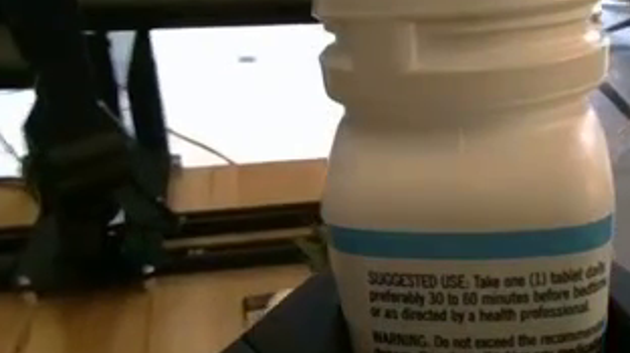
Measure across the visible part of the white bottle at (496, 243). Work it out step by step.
Real size: about 3.3 cm
Edge pixels: (332, 248), (611, 241)
Size in the image = sqrt((611 - 332)^2 + (248 - 241)^2) = 279 px
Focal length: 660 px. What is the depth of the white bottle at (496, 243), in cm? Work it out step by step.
Depth = focal length * real size / size in the image = 660 * 3.3 / 279 = 7.8 cm
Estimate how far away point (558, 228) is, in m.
0.074
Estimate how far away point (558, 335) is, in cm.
7.7
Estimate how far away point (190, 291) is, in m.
0.611
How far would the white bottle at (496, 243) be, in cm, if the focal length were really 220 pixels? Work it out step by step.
Depth = focal length * real size / size in the image = 220 * 3.3 / 279 = 2.6 cm
